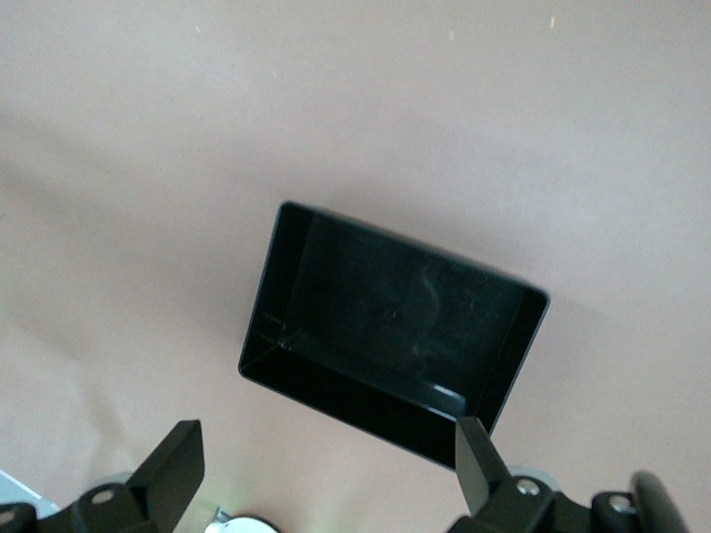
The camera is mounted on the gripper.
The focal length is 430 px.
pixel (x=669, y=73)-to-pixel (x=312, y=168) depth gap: 5.3 inches
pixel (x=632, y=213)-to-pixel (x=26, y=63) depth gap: 8.2 inches
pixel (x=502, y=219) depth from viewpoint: 20.9 inches
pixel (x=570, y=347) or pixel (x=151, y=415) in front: pixel (x=570, y=347)
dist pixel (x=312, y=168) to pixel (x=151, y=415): 20.4 inches
